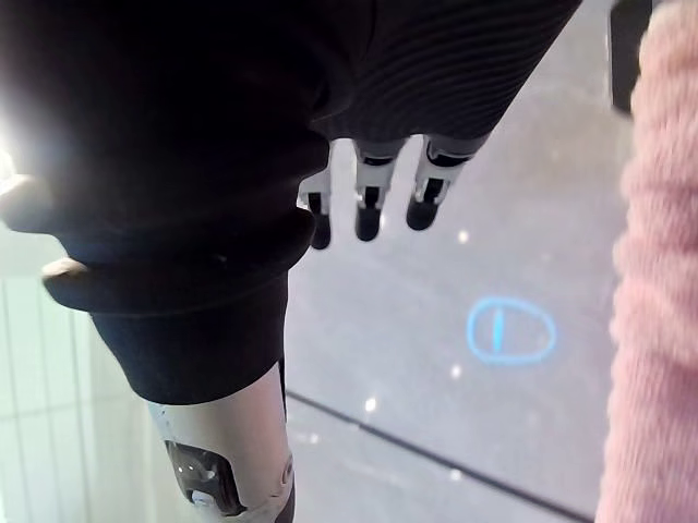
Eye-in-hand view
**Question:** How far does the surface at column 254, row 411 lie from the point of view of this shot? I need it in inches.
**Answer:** 3.2

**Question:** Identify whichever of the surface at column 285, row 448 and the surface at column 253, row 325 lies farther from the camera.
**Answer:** surface at column 285, row 448

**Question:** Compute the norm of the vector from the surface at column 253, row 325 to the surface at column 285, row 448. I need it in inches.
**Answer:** 1.8

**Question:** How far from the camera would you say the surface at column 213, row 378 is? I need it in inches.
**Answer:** 2.8

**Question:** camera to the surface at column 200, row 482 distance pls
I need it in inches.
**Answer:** 3.3

